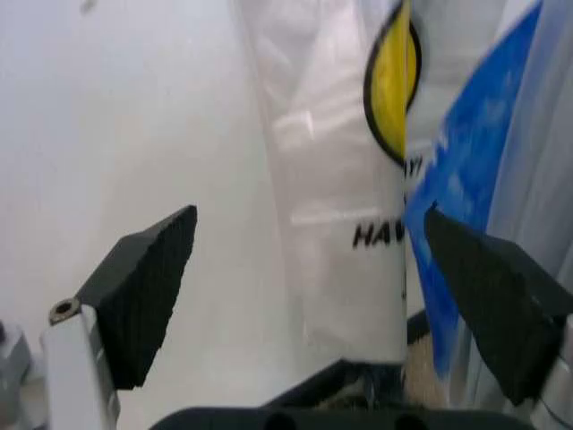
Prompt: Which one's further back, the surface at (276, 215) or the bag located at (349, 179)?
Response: surface at (276, 215)

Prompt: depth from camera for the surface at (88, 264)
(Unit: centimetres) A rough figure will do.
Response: 25

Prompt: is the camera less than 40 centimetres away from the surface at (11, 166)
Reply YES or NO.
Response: YES.

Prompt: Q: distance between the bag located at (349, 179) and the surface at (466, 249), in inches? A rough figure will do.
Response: 6

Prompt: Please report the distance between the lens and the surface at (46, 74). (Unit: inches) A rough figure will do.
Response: 8

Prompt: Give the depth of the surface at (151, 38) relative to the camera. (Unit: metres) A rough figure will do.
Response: 0.21

